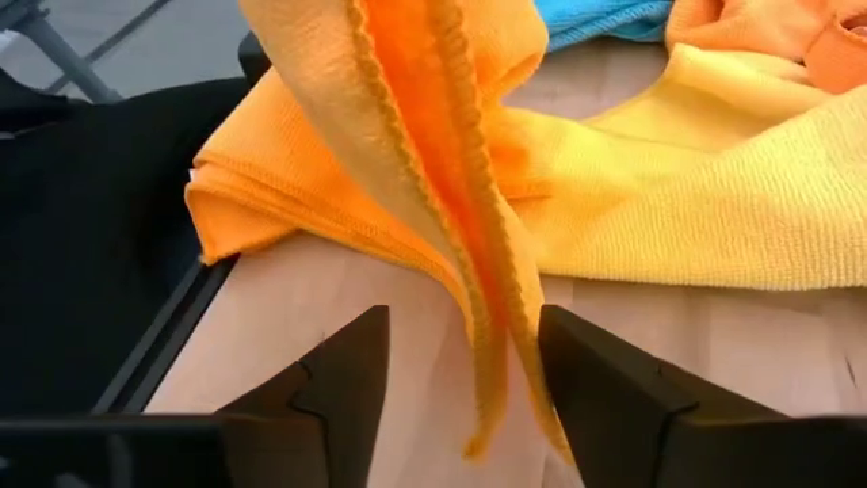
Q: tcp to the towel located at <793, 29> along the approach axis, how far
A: 15.7 centimetres
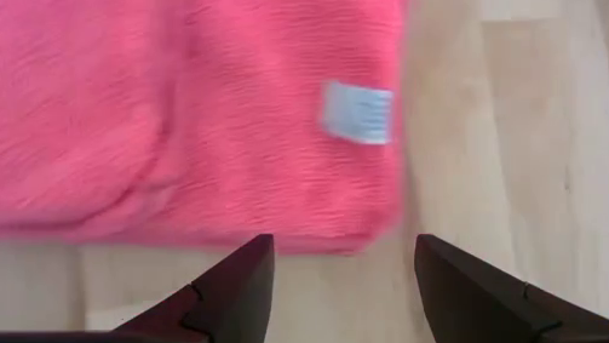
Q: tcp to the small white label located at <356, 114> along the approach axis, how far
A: 5.4 centimetres
